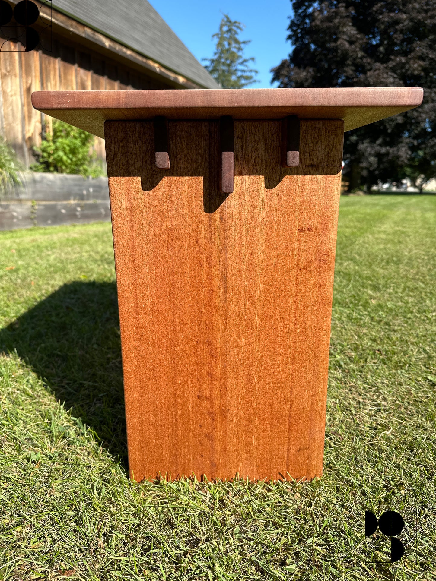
**Question:** Give the depth of the wooden table at pixel <224, 268> relative to the camera. Report lengths in inches.
**Answer:** 22.4

